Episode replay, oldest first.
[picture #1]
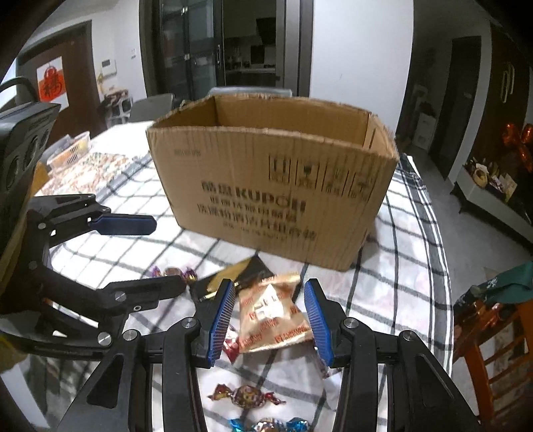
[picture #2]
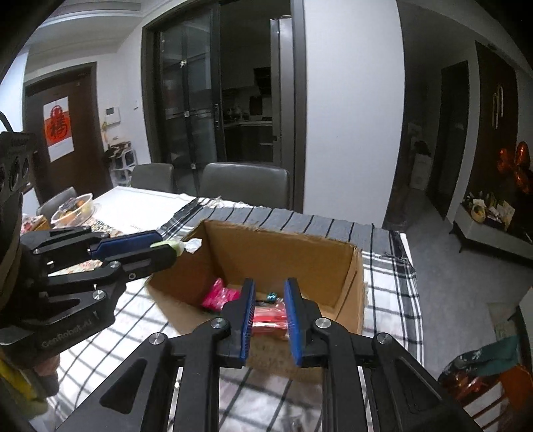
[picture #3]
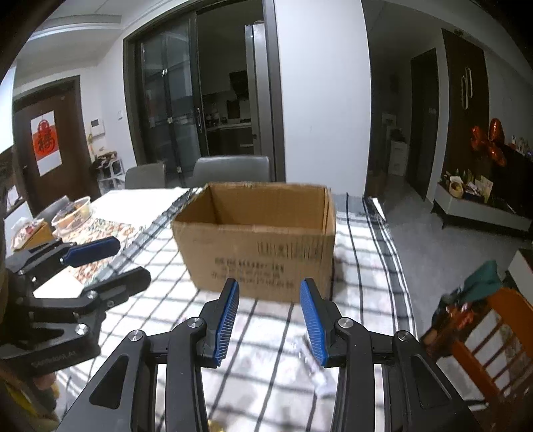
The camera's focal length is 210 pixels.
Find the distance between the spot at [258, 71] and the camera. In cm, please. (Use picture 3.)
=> 123.3cm.
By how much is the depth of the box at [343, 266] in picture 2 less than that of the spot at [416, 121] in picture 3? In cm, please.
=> 191.2cm.
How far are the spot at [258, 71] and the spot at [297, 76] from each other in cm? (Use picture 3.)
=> 40.2cm.
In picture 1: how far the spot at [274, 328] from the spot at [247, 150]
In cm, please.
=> 14.6cm.
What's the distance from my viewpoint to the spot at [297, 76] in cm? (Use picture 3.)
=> 104.9cm.
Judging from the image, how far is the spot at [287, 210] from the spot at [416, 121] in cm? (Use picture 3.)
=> 324.3cm.
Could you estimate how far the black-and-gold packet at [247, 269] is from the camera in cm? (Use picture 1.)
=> 21.2cm.
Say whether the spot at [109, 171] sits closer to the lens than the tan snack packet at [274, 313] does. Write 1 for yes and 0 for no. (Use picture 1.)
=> 0
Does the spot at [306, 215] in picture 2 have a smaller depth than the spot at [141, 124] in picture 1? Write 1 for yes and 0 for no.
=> 1
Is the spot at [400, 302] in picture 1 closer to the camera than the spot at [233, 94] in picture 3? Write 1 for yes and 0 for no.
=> 1
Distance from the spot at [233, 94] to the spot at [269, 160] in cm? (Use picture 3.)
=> 337.9cm.
